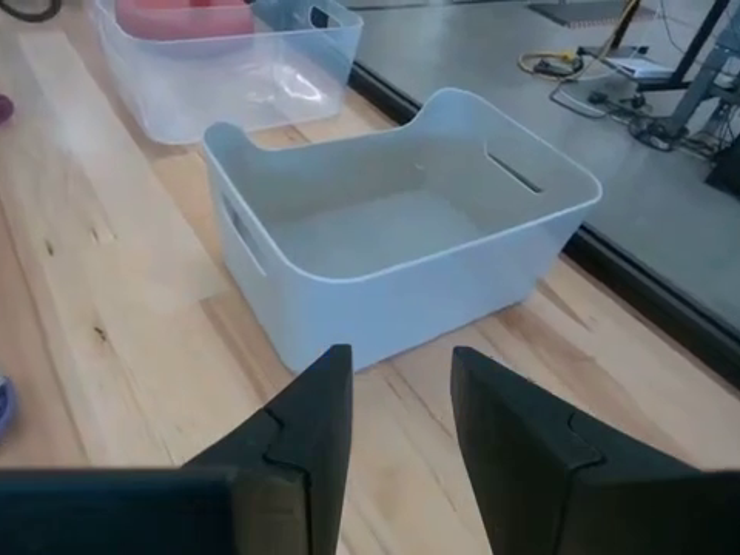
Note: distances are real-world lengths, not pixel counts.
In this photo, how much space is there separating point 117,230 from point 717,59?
3254mm

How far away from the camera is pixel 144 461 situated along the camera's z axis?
8.27 inches

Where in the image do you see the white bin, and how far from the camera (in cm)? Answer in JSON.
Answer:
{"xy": [400, 232], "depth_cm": 35.4}

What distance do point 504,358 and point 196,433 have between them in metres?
0.169

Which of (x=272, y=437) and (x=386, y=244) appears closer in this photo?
(x=272, y=437)

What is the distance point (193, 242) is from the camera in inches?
12.34

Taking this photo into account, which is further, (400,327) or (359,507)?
(400,327)

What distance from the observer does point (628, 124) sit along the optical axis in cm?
295.4

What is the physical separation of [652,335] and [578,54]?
383.9cm

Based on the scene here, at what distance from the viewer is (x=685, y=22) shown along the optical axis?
3414 mm

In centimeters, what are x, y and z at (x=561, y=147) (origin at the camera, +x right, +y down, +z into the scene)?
(99.4, -67.6, 261.3)

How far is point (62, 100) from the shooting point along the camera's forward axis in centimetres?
41.2

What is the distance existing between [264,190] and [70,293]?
12.6cm

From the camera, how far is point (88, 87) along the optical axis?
436 millimetres

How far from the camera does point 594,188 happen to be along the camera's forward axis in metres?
0.286

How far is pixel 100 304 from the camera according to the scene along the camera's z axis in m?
0.266

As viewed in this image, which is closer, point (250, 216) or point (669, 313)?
point (250, 216)

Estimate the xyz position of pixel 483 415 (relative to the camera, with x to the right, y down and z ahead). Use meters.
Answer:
(0.019, 0.024, 0.085)
